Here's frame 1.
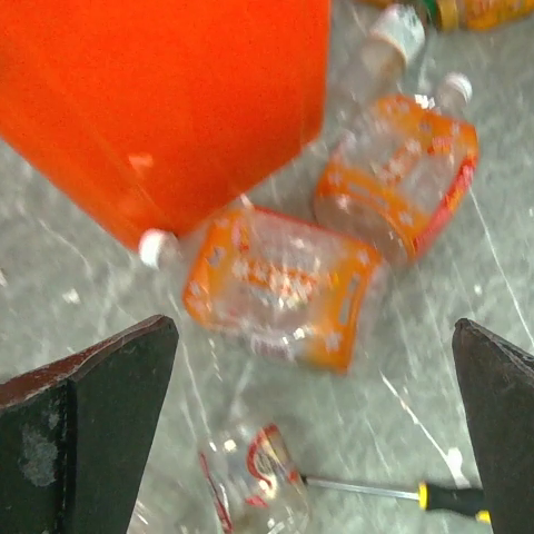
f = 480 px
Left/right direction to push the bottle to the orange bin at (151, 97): left.
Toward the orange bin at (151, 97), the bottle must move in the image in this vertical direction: up.
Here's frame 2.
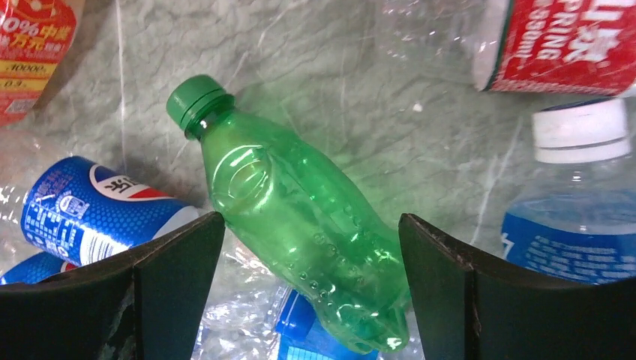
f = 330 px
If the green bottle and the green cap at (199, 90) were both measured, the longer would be the green bottle.
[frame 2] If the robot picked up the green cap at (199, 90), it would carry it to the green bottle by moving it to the right in the frame.
